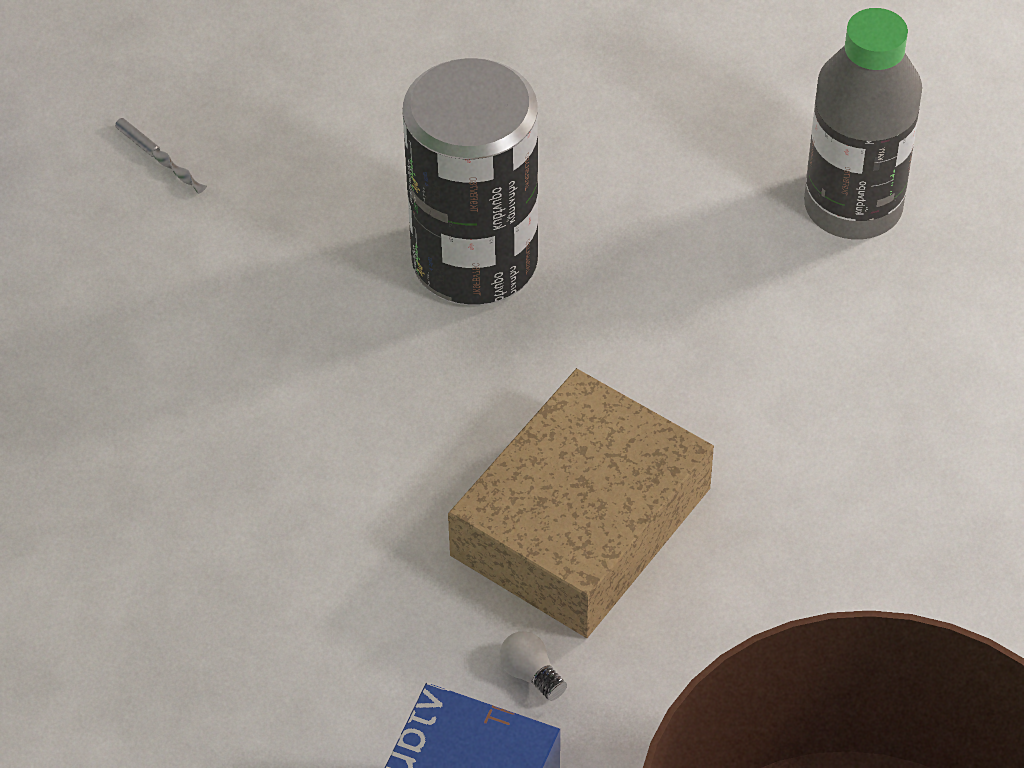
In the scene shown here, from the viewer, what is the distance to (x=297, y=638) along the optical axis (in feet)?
4.270

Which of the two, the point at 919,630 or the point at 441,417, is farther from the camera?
the point at 441,417

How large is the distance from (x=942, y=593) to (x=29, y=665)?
0.434 m

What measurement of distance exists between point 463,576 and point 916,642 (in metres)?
0.242

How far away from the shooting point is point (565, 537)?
1.289 metres

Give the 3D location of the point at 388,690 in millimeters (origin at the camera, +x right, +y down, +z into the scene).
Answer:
(-58, 143, 1284)

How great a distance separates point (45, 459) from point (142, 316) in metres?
0.099

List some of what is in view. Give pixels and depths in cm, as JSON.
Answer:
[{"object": "box", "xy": [580, 502], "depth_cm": 130.1}, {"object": "bottle", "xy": [863, 129], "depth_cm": 137.7}]

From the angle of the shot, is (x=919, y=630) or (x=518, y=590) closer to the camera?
(x=919, y=630)

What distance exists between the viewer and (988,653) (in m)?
1.166

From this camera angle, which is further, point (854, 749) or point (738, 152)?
point (738, 152)

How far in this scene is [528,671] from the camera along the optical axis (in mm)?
1271

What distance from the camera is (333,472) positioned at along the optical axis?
4.458 feet

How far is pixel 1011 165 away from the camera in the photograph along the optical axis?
147.5 centimetres

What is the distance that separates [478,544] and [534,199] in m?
0.189

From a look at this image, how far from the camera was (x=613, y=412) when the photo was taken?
1332 mm

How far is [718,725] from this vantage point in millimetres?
1198

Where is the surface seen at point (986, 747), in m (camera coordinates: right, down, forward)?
(0.209, 0.160, 1.215)
